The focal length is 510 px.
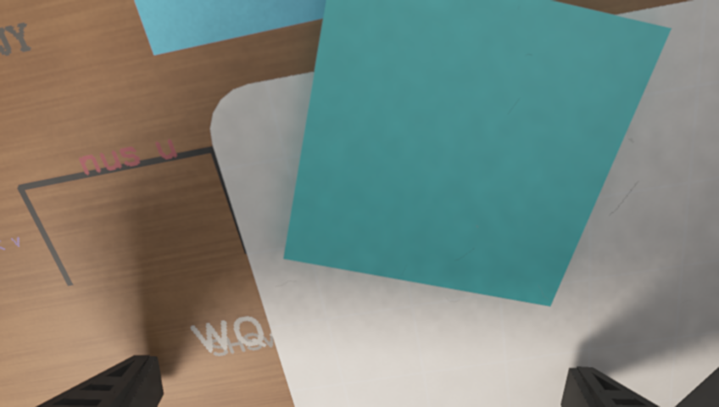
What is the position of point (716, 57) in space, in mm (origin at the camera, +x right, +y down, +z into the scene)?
(75, -31, 107)

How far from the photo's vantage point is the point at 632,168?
0.383 ft

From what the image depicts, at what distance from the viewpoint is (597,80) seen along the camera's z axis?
103 mm

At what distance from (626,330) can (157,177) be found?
12.7cm

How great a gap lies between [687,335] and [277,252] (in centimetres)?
11.2

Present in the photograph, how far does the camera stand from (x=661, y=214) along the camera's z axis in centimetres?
12.2

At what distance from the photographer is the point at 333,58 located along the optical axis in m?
0.102

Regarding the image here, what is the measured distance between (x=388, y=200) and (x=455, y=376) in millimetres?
60

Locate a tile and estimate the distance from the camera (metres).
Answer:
[464,139], 0.108 metres

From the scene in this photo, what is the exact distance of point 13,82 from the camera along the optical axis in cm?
11.0

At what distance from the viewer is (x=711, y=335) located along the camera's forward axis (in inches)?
5.36

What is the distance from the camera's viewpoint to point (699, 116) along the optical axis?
11.2 centimetres

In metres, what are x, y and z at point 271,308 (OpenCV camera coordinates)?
(-0.023, 0.028, 0.133)

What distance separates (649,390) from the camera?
0.473 feet
